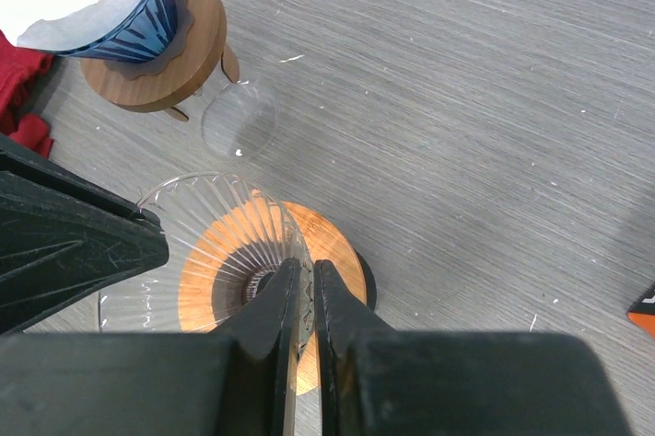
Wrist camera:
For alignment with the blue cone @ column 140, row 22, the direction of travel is left.
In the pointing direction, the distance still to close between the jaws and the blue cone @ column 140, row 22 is 126 mm.
